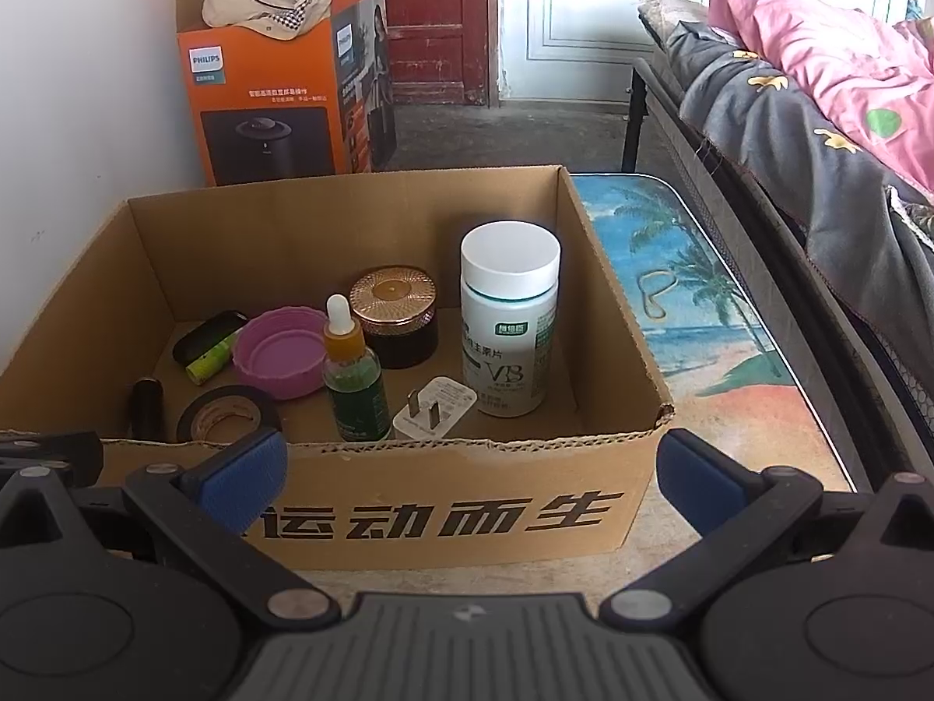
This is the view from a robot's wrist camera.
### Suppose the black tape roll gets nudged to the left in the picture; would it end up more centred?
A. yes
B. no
B

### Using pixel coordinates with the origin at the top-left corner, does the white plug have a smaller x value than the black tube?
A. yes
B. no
B

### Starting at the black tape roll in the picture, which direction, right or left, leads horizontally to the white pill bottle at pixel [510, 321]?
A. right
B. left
A

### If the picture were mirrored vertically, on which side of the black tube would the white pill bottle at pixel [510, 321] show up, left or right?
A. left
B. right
B

